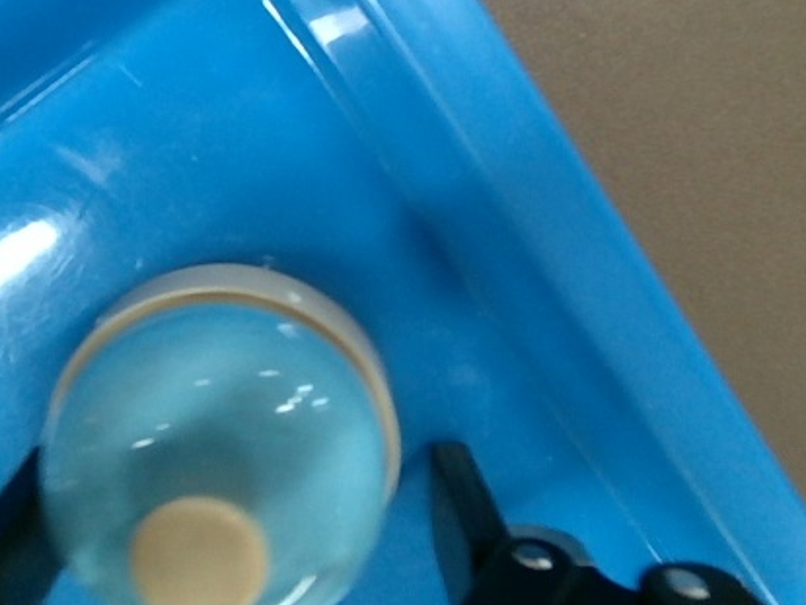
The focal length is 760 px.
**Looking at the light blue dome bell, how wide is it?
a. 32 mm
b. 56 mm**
b.

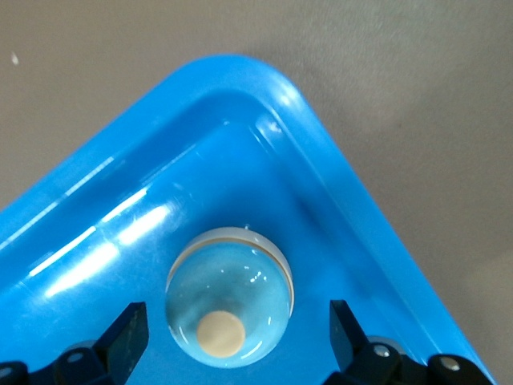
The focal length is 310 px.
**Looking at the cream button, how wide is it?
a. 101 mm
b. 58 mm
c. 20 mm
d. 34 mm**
c.

